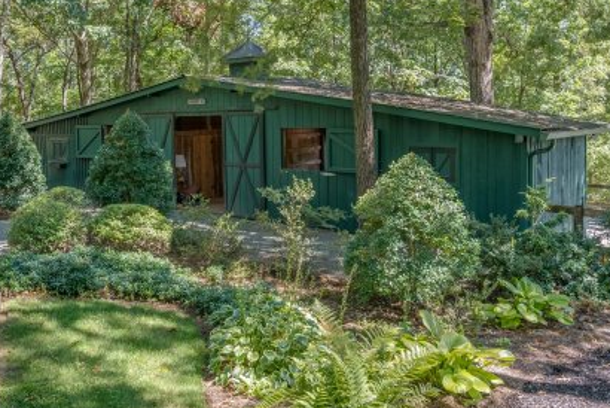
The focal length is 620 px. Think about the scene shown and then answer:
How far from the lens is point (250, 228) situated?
35.9 feet

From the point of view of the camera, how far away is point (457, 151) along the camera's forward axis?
9.92 m

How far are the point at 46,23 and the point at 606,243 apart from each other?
19230 millimetres

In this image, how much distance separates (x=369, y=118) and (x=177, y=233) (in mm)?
3073

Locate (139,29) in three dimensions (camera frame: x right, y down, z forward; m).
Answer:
(-5.76, -6.05, 20.47)

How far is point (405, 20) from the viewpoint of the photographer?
15.2 m

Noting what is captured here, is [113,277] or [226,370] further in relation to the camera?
[113,277]

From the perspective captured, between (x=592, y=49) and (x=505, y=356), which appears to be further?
(x=592, y=49)

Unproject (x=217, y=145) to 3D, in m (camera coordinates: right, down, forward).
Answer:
(-2.32, -1.56, 15.98)

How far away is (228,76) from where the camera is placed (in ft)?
38.2

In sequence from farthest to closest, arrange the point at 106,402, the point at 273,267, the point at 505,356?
the point at 273,267 → the point at 505,356 → the point at 106,402

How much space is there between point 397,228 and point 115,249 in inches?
147

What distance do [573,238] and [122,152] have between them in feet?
21.5

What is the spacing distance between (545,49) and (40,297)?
1582 centimetres

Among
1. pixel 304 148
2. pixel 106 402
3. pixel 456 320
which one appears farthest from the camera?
pixel 304 148

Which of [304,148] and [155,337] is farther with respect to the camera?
[304,148]

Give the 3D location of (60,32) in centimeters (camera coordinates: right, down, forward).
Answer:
(-885, -620, 2113)

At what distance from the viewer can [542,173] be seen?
10.0 meters

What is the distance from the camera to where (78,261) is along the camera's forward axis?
6611mm

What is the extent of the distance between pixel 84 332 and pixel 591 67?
18.9 metres

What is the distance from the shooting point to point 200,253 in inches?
323

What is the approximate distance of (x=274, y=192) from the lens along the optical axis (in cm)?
767

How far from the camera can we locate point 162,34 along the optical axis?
72.0 feet
